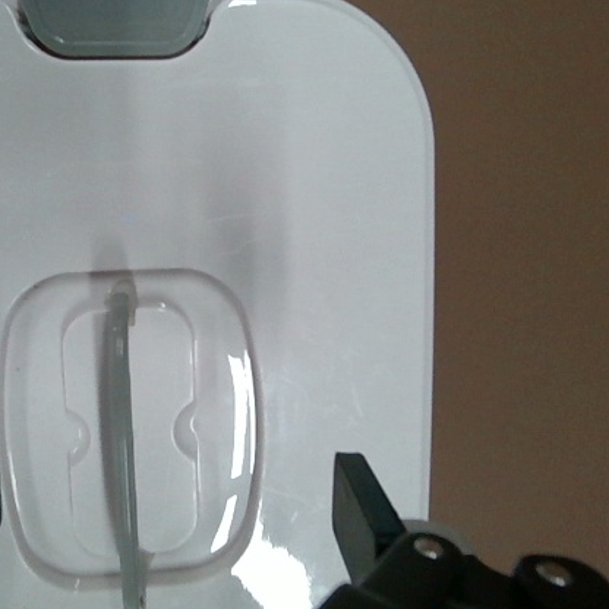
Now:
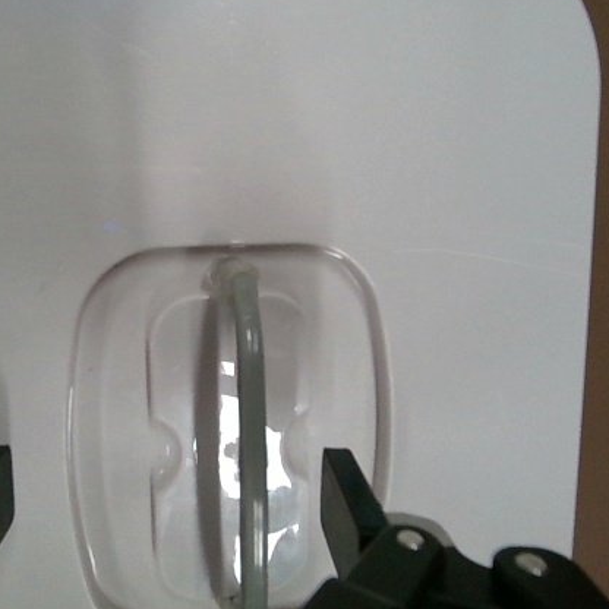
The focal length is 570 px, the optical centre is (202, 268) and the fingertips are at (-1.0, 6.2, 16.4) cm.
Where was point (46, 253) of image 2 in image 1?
out of view
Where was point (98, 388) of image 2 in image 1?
[24, 384]
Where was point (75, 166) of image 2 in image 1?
out of view
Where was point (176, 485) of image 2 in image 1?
[86, 462]
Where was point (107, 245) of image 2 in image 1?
[26, 271]
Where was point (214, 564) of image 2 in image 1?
[118, 527]
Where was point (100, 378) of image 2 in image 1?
[25, 376]
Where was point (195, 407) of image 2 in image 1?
[99, 399]
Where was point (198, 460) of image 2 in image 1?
[102, 442]
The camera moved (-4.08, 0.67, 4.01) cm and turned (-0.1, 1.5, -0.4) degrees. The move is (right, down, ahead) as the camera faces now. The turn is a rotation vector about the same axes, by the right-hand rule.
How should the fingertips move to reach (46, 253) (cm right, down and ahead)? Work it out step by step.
Same point in image 1: out of view, so can't triangulate
Estimated depth ≈ 15.6 cm
Right of the camera = (x - centre x) · depth / focal length = (46 - 202) · 15.6 / 570 = -4.3 cm
Down from the camera = (y - centre y) · depth / focal length = (253 - 268) · 15.6 / 570 = -0.4 cm
Offset = (right, down, depth) - fingertips = (-4.3, -0.4, 15.6) - (-1.0, 6.2, 16.4) = (-3.3, -6.6, -0.8) cm
Between the fingers? no
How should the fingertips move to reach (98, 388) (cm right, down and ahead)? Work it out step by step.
Same point in image 1: (24, 384)
Lens distortion: small
Corrected for the turn = (24, 384) rotated by (0.1, -1.5, 0.4) degrees = (7, 383)
Shift in x = 7 - 98 = -91 px
Pixels from centre = 7 - 202 = -195 px
Depth = (focal length · move right - pixels from centre · move ahead) / shift = (570 · (-4.08) - (-195) · 4.01) / (-91) = (-2325.6 - (-781.95)) / (-91) = -1543.65 / (-91) = 17.0 cm
Right of the camera = (x - centre x) · depth / focal length = (98 - 202) · 17.0 / 570 = -3.1 cm
Down from the camera = (y - centre y) · depth / focal length = (388 - 268) · 17.0 / 570 = 3.6 cm
Offset = (right, down, depth) - fingertips = (-3.1, 3.6, 17.0) - (-1.0, 6.2, 16.4) = (-2.1, -2.6, 0.6) cm
Between the fingers? no
